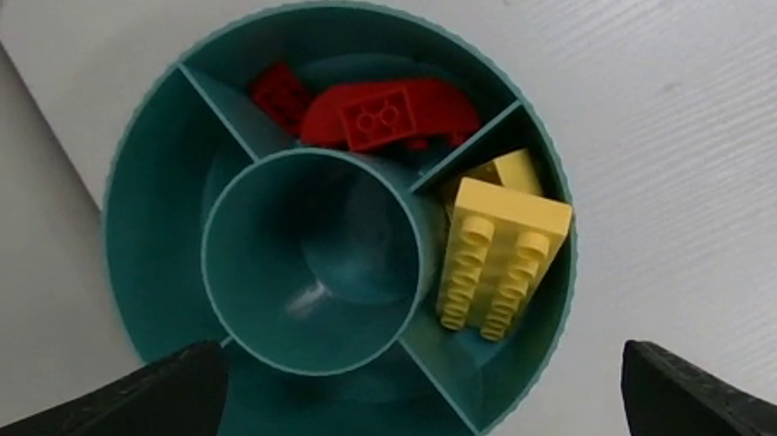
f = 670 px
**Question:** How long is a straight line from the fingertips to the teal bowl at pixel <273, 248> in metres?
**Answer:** 0.12 metres.

